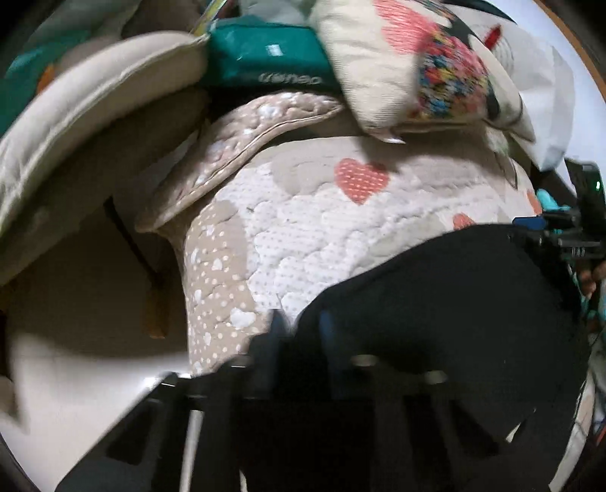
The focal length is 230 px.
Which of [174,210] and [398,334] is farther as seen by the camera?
[174,210]

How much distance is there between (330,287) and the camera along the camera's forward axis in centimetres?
13.0

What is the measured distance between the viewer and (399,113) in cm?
12.7

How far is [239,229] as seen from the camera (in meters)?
0.145

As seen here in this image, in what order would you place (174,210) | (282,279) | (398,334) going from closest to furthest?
(398,334) → (282,279) → (174,210)

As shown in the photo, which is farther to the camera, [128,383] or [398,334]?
[128,383]

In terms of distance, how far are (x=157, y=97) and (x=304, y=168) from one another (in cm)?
12.7

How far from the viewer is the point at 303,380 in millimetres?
100

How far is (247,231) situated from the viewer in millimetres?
144

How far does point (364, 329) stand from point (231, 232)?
0.100 metres

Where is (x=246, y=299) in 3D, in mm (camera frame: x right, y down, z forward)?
(-32, 26, 130)

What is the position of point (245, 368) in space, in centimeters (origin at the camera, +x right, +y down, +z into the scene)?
(-2.0, 4.1, 7.7)

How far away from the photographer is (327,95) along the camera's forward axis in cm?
17.7

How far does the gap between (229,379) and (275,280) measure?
69 millimetres

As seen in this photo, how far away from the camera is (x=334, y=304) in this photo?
12.2 cm

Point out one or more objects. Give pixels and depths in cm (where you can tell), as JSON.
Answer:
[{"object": "beige cushion", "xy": [95, 105]}, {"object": "green package", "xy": [266, 64], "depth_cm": 14.9}]

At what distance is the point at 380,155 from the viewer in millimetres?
167

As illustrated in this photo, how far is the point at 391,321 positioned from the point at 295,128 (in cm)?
16.4
